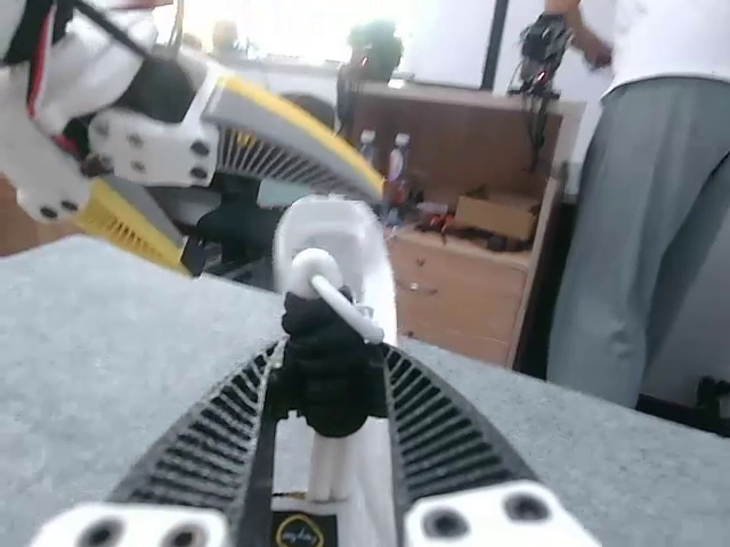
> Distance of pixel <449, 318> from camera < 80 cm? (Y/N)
N
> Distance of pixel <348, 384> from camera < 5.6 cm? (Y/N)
N
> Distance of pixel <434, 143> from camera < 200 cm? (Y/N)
Y
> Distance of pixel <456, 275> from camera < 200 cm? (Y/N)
Y
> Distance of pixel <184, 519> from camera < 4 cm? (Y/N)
N
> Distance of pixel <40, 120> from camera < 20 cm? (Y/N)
Y
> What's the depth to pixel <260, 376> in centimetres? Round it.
12
